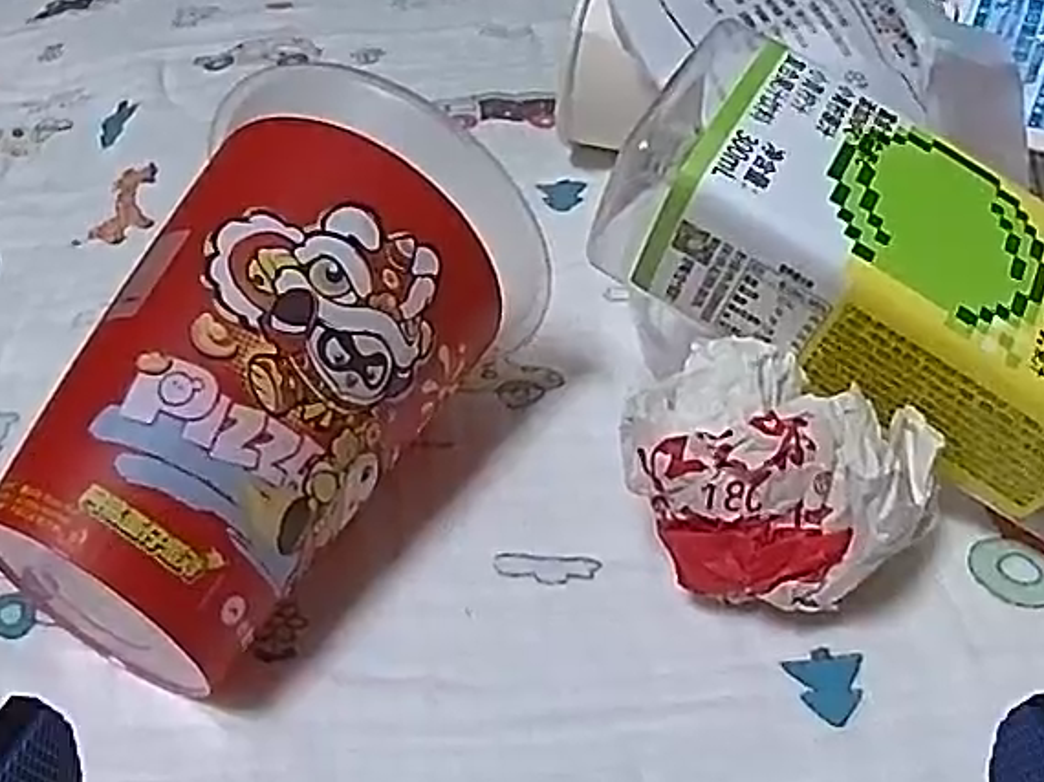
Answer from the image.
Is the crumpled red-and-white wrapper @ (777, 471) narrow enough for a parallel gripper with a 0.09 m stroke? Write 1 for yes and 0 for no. 1
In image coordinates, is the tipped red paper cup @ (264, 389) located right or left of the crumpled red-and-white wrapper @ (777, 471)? left
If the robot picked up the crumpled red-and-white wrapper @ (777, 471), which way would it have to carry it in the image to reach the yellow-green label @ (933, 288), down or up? up
